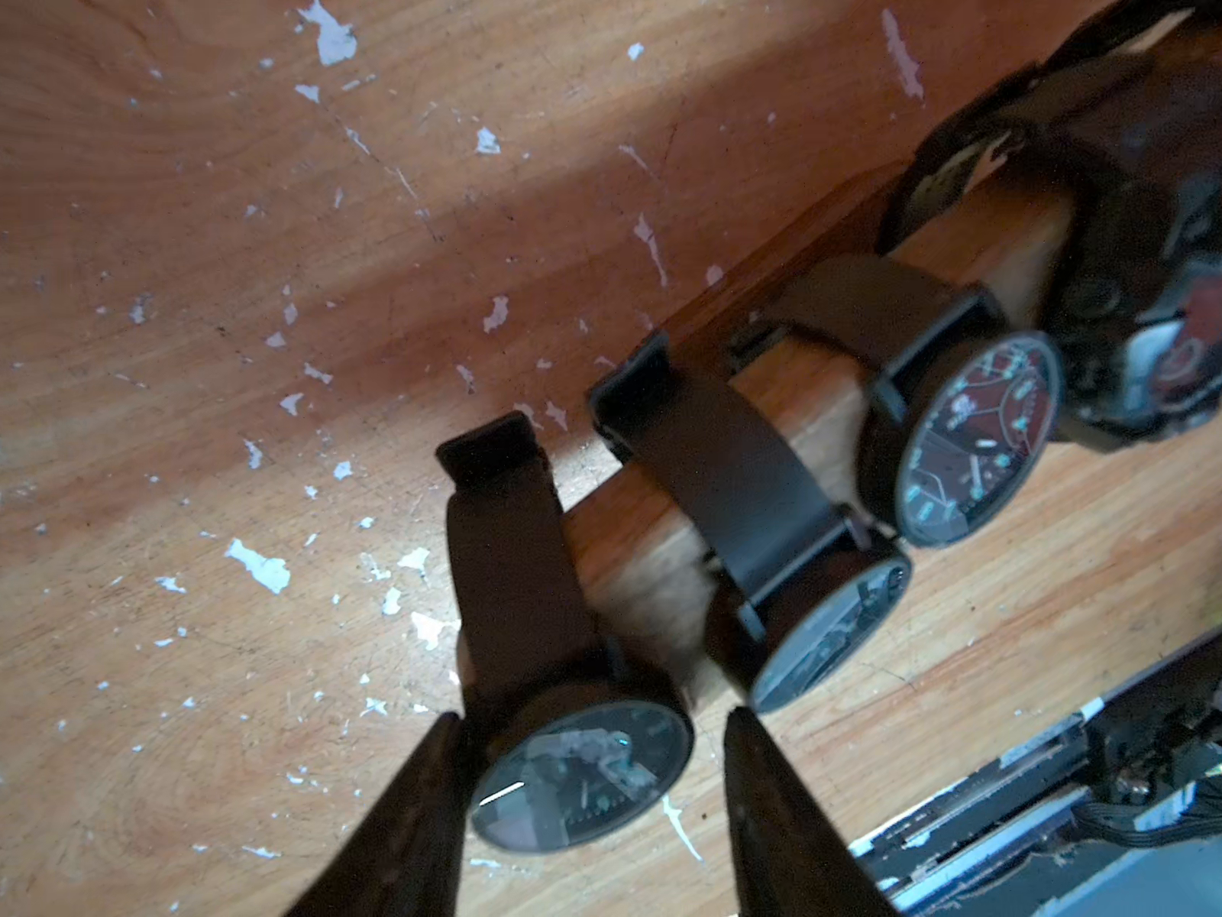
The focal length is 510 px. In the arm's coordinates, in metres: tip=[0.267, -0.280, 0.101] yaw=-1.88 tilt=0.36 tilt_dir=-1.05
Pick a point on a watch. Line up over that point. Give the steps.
Watch: at (580, 782)
Where the gripper would land: (592, 734)
Offset right in the image ≈ -0.006 m
Offset up in the image ≈ 0.004 m
Image right, in the arm's axes = (cos(yaw), sin(yaw)) = (cos(-1.88), sin(-1.88)) = (-0.304, -0.953)
Image up, in the arm's axes = (-sin(yaw), cos(yaw)) = (0.953, -0.304)
Move = offset right × image right + offset up × image up = -0.006 × (-0.304, -0.953) + 0.004 × (0.953, -0.304) = (0.006, 0.005) m
New position = tip + move = (0.267, -0.280) + (0.006, 0.005) = (0.273, -0.275) m
Distance to move = √(0.006² + 0.005²) = 0.008 m
Lined up before the move (within 0.02 m)? 0.008 < 0.02, so yes
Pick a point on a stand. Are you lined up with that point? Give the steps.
Stand: at (635, 547)
Where the gripper would land: (592, 734)
Offset right in the image ≈ 0.005 m
Offset up in the image ≈ 0.036 m
Image right, in the arm's axes = (cos(yaw), sin(yaw)) = (cos(-1.88), sin(-1.88)) = (-0.304, -0.953)
Image up, in the arm's axes = (-sin(yaw), cos(yaw)) = (0.953, -0.304)
Move = offset right × image right + offset up × image up = 0.005 × (-0.304, -0.953) + 0.036 × (0.953, -0.304) = (0.033, -0.016) m
New position = tip + move = (0.267, -0.280) + (0.033, -0.016) = (0.300, -0.296) m
Distance to move = √(0.033² + (-0.016)²) = 0.037 m
Lined up (within 0.02 m)? 0.037 ≥ 0.02, so no
